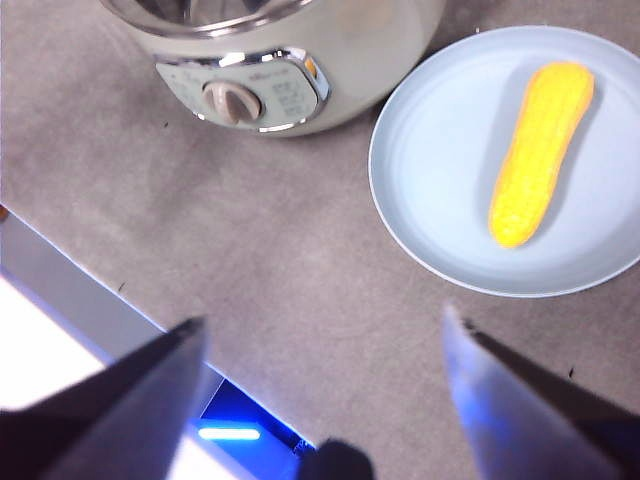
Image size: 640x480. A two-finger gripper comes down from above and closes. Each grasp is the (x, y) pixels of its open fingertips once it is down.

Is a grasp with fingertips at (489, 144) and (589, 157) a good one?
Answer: Yes

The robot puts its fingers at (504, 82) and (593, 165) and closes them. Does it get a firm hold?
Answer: Yes

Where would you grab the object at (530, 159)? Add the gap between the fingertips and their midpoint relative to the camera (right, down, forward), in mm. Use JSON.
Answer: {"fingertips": [[491, 153], [576, 173]], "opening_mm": 56, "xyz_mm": [142, -52, 313]}

